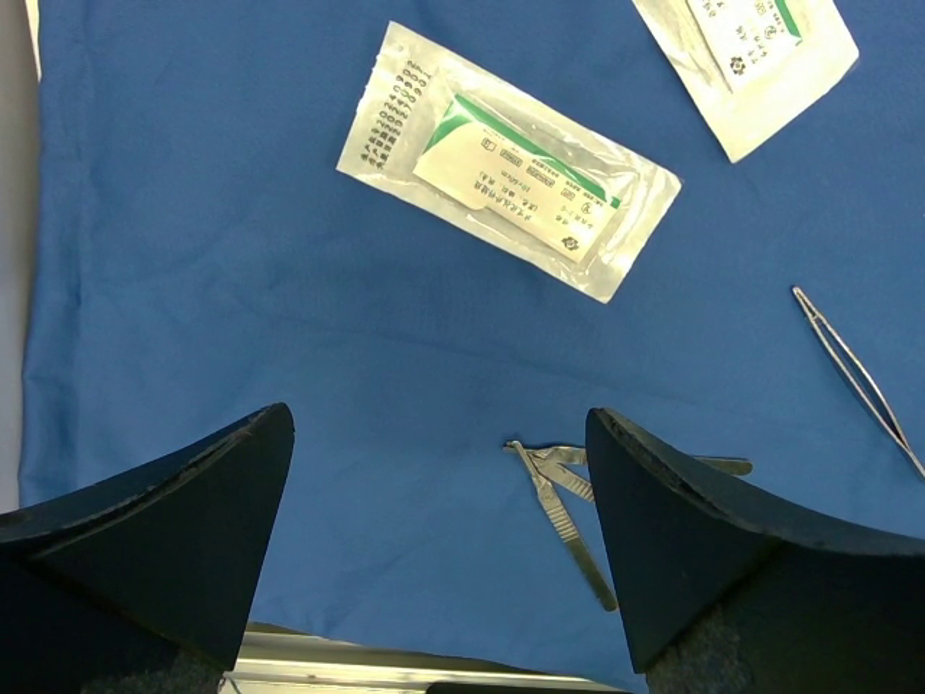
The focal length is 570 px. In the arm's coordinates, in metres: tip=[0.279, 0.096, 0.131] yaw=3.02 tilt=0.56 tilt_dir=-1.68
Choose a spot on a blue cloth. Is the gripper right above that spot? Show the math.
Blue cloth: pixel (223, 278)
Where the gripper would land: (454, 312)
Error right in the picture: about -0.102 m
Error up in the picture: about 0.015 m
Picture right, in the arm's axes = (cos(yaw), sin(yaw)) = (cos(3.02), sin(3.02)) = (-0.993, 0.121)
Picture up, in the arm's axes = (-sin(yaw), cos(yaw)) = (-0.121, -0.993)
Move = error right * picture right + error up * picture up = -0.102 * (-0.993, 0.121) + 0.015 * (-0.121, -0.993) = (0.099, -0.027) m
Target = tip + move = (0.279, 0.096) + (0.099, -0.027) = (0.378, 0.069) m
Distance to move = sqrt(0.099^2 + (-0.027)^2) = 0.103 m
Lined up (within 0.02 m)? 0.103 >= 0.02, so no
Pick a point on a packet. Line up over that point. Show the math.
Packet: pixel (448, 138)
Where the gripper would land: (454, 312)
Error right in the picture: about -0.002 m
Error up in the picture: about 0.073 m
Picture right, in the arm's axes = (cos(yaw), sin(yaw)) = (cos(3.02), sin(3.02)) = (-0.993, 0.121)
Picture up, in the arm's axes = (-sin(yaw), cos(yaw)) = (-0.121, -0.993)
Move = error right * picture right + error up * picture up = -0.002 * (-0.993, 0.121) + 0.073 * (-0.121, -0.993) = (-0.007, -0.073) m
Target = tip + move = (0.279, 0.096) + (-0.007, -0.073) = (0.272, 0.023) m
Distance to move = sqrt((-0.007)^2 + (-0.073)^2) = 0.073 m
Already lined up (within 0.02 m)? 0.073 >= 0.02, so no
